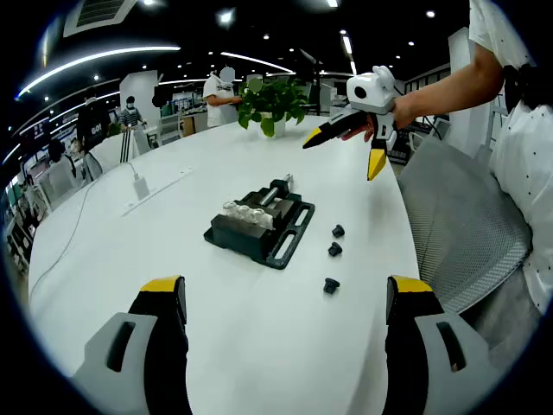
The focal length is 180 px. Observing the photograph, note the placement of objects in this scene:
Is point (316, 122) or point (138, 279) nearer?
point (138, 279)

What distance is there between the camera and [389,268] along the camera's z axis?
0.694ft

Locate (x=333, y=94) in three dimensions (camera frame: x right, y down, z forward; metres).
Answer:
(1.465, -3.142, 4.545)

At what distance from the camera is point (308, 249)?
0.25 metres

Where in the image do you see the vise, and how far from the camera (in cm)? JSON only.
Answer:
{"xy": [260, 226], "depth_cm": 22.6}

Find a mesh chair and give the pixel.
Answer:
(458,217)

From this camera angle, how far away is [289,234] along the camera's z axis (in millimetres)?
278

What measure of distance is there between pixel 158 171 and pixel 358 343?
0.72 metres

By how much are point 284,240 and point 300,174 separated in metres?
0.25

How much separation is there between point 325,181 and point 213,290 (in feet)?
1.15

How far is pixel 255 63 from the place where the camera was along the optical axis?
15.756ft

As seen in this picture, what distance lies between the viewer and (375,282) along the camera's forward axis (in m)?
0.20

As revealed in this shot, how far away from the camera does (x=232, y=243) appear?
0.23m

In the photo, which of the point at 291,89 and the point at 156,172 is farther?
the point at 291,89

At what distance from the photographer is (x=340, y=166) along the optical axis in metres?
0.53

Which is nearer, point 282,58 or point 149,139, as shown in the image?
point 149,139

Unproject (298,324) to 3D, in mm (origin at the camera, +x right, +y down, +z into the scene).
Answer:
(16, 128, 159)

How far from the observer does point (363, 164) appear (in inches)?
21.57

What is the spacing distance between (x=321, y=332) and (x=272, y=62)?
21.748 feet
